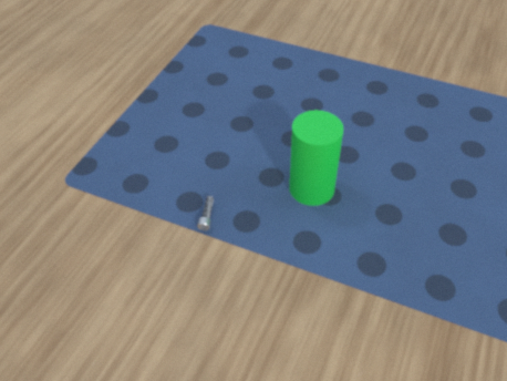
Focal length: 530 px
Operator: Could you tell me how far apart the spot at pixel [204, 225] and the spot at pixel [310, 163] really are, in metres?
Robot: ~0.089 m.
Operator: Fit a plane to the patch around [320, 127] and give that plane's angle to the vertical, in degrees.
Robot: ~90°.
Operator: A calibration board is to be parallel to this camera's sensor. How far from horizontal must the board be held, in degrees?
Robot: ~41°.
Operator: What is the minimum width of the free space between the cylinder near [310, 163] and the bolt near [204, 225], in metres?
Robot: ~0.060 m.
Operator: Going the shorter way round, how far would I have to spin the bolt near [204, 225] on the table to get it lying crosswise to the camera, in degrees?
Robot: ~83°.
